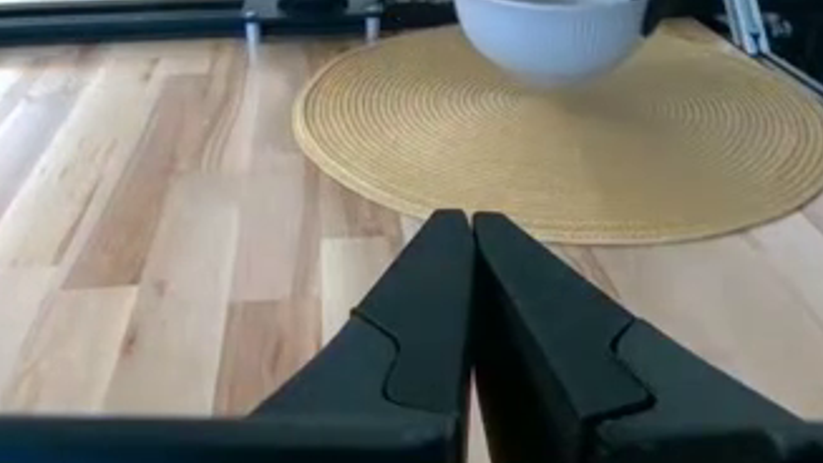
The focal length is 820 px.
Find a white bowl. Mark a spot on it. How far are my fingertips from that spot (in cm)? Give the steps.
Where the fingertips would meet: at (482, 257), depth ≈ 11.0 cm
White bowl: at (549, 11), depth ≈ 50.6 cm
Ahead = object depth - fingertip depth = 50.6 - 11.0 = 39.6 cm
Right of the fingertips ≈ 7.9 cm
Down from the fingertips ≈ -8.3 cm
Distance = sqrt(ahead^2 + right^2 + down^2) = sqrt(39.6^2 + 7.9^2 + (-8.3)^2) = 41.2 cm
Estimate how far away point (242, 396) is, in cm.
33.6
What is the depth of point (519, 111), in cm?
58.9
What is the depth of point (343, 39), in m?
0.745
